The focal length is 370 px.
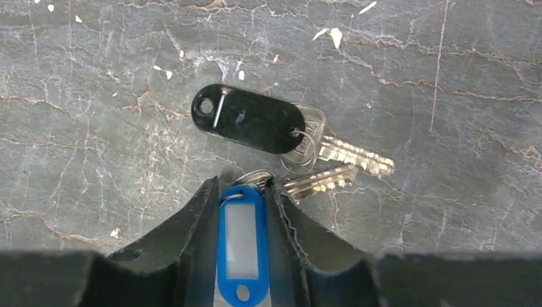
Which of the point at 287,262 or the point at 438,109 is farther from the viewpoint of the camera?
the point at 438,109

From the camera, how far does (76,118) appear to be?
6.10 inches

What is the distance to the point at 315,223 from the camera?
9.6cm

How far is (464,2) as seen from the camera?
0.151m

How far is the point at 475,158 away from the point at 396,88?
44mm

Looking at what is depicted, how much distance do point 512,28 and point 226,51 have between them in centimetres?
11.6

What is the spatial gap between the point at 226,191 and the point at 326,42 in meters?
0.075

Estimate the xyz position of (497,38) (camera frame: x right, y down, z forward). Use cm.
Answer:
(9.1, -4.7, 15.2)

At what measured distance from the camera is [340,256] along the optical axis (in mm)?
74

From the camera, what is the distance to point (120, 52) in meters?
0.153

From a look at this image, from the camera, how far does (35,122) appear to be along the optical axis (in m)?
0.155

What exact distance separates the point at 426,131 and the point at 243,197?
0.081m

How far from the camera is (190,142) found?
0.510ft

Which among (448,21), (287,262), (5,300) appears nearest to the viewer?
(5,300)

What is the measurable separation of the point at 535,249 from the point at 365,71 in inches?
4.01

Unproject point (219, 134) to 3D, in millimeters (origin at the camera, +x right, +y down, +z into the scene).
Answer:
(-22, -8, 154)

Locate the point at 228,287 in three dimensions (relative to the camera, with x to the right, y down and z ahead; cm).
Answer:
(-1.8, 5.6, 15.2)

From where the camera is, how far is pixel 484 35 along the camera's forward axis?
152 millimetres

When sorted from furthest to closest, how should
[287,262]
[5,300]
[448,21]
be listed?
[448,21]
[287,262]
[5,300]

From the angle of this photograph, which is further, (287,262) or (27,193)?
(27,193)

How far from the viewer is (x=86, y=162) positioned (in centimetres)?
15.6

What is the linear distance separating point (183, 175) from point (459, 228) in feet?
0.389
